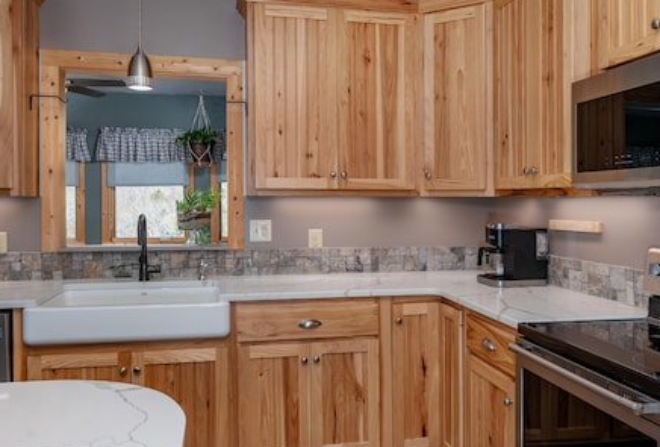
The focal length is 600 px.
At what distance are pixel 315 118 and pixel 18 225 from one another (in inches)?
60.9

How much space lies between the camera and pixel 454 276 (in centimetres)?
316

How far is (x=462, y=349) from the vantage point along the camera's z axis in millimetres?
2565

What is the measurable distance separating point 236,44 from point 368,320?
158cm

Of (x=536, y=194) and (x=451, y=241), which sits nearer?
(x=536, y=194)

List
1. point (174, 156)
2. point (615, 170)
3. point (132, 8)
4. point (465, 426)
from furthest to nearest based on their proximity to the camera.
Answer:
point (174, 156) → point (132, 8) → point (465, 426) → point (615, 170)

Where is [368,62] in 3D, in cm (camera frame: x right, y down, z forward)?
(19, -80, 297)

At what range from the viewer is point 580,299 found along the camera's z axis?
2.46 meters

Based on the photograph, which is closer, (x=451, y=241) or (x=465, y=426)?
(x=465, y=426)

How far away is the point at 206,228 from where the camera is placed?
3.91 metres

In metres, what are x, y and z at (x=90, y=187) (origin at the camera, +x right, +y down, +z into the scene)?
(-1.93, -0.29, 4.90)

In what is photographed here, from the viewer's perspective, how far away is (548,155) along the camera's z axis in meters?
2.40

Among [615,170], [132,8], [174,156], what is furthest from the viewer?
[174,156]

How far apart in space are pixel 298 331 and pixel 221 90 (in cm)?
286

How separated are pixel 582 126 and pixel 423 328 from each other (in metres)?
1.15

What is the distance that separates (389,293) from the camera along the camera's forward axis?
2.72 m

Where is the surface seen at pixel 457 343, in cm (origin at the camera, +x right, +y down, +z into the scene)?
(56, 52, 261)

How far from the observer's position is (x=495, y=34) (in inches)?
112

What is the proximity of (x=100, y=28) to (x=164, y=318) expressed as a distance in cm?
154

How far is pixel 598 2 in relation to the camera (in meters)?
2.06

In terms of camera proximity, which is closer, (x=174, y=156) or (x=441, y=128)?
(x=441, y=128)

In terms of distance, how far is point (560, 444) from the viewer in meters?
1.79

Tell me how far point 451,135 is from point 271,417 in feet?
5.14
